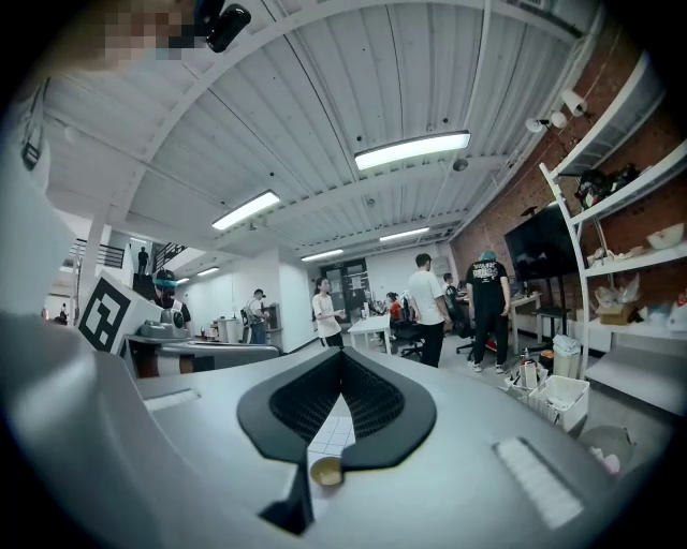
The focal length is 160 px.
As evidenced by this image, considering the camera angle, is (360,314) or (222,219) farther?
(360,314)

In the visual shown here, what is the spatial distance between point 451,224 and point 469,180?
2.01 metres

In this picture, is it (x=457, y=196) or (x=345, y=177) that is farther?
(x=457, y=196)

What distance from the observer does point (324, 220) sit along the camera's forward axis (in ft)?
11.10

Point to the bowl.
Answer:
[327, 473]

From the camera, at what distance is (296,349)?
4106 millimetres

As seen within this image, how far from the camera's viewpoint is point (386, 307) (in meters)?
3.77

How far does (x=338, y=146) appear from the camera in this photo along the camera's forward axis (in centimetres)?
162.8

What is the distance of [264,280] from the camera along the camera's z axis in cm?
421.1

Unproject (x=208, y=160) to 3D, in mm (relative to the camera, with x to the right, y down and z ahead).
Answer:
(-1578, -1295, 1354)

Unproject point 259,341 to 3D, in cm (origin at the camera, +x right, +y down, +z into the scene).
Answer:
(-193.0, 161.7, 330.7)

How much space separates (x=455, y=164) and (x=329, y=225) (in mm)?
2753

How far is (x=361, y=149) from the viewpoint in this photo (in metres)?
1.71

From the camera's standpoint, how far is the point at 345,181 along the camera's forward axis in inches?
89.36

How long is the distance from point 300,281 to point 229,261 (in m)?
2.53

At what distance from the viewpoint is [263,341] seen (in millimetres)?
3338

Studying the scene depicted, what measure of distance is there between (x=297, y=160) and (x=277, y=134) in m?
0.43

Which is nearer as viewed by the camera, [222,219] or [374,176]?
[222,219]
